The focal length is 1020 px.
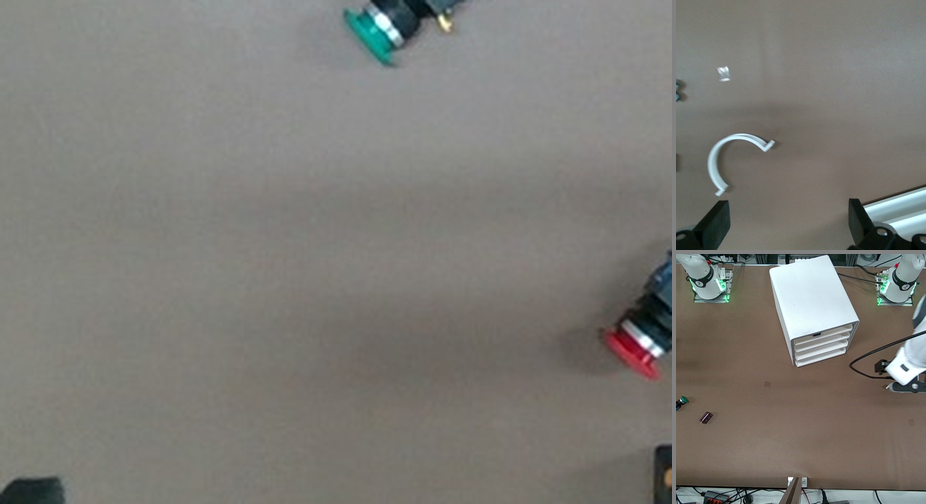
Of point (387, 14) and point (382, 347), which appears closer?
point (387, 14)

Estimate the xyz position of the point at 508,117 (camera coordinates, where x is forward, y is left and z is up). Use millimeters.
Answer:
(557, -96, 75)

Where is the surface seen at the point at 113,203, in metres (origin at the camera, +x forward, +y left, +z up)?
(0.591, 0.124, 0.029)

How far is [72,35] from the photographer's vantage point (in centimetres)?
57.1

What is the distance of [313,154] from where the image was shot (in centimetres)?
57.3

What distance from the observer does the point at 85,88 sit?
57.7 cm

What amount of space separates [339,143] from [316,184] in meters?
0.027

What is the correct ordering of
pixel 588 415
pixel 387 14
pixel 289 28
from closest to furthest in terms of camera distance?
pixel 387 14, pixel 289 28, pixel 588 415

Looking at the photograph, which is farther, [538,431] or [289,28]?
[538,431]

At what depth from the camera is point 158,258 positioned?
59.7cm

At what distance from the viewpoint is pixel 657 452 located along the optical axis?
1.952ft

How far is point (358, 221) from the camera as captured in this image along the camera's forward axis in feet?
1.903

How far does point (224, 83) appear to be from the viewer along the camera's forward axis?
56.8 cm

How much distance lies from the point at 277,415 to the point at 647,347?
0.217m

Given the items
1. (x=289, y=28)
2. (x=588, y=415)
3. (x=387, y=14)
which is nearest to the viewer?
(x=387, y=14)

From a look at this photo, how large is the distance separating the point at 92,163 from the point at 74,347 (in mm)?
109

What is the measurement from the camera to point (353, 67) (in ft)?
1.834

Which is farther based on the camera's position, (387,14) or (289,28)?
(289,28)

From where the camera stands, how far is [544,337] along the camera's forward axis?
0.585 metres

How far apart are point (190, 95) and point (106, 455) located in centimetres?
21.9

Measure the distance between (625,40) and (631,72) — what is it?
0.058 ft

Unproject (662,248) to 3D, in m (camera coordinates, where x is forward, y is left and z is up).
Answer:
(0.566, -0.186, 0.002)

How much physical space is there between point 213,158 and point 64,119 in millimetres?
87
